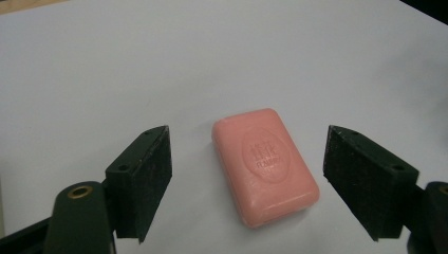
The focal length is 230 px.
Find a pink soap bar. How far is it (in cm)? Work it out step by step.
Position in the image: (273, 184)
Edges: (245, 113), (284, 215)
Span in the image = sqrt((284 - 245)^2 + (215 - 113)^2) = 109 px
Actual span: about 7.5 cm
Distance from the camera = focal length * actual span / span in the image = 230 * 7.5 / 109 = 15.8 cm
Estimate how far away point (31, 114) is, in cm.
18.7
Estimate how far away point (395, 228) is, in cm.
7.0
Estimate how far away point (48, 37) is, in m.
0.238
